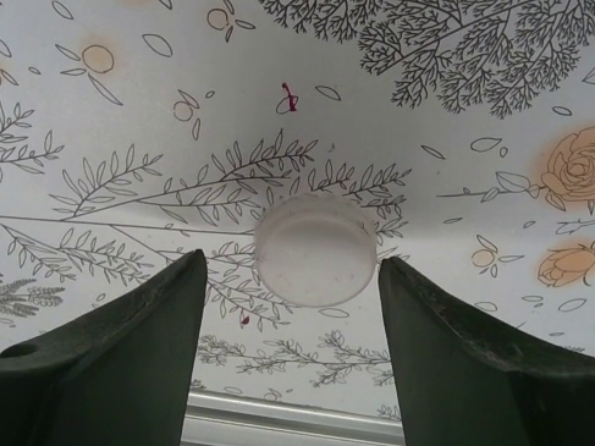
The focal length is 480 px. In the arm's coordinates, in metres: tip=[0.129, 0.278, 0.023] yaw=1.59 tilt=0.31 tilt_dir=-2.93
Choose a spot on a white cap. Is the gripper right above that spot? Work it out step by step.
White cap: at (315, 248)
Going straight down, the gripper lands at: (292, 257)
Gap right in the image ≈ 0.007 m
Gap up in the image ≈ 0.003 m
Image right, in the arm's axes = (cos(yaw), sin(yaw)) = (cos(1.59), sin(1.59)) = (-0.019, 1.000)
Image up, in the arm's axes = (-sin(yaw), cos(yaw)) = (-1.000, -0.019)
Move = gap right · image right + gap up · image up = 0.007 · (-0.019, 1.000) + 0.003 · (-1.000, -0.019) = (-0.003, 0.007) m
Goal = tip + move = (0.129, 0.278) + (-0.003, 0.007) = (0.126, 0.285) m
Distance to move = √((-0.003)² + 0.007²) = 0.008 m
Lined up (within 0.02 m)? 0.008 < 0.02, so yes
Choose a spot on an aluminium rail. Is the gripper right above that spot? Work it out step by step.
Aluminium rail: at (295, 430)
Going straight down, the gripper lands at: (292, 257)
Gap right in the image ≈ 0.000 m
Gap up in the image ≈ -0.116 m
Image right, in the arm's axes = (cos(yaw), sin(yaw)) = (cos(1.59), sin(1.59)) = (-0.019, 1.000)
Image up, in the arm's axes = (-sin(yaw), cos(yaw)) = (-1.000, -0.019)
Move = gap right · image right + gap up · image up = 0.000 · (-0.019, 1.000) + (-0.116) · (-1.000, -0.019) = (0.116, 0.002) m
Goal = tip + move = (0.129, 0.278) + (0.116, 0.002) = (0.245, 0.280) m
Distance to move = √(0.116² + 0.002²) = 0.116 m
Lined up (within 0.02 m)? 0.116 ≥ 0.02, so no
